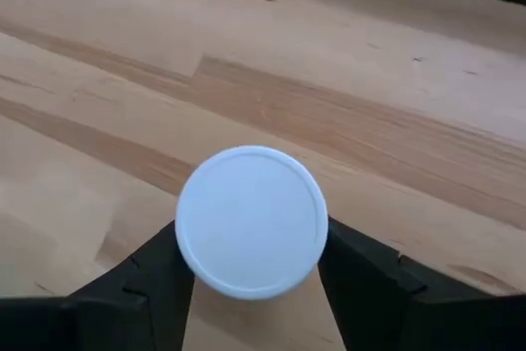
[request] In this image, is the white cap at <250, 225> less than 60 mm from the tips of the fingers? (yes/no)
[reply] yes
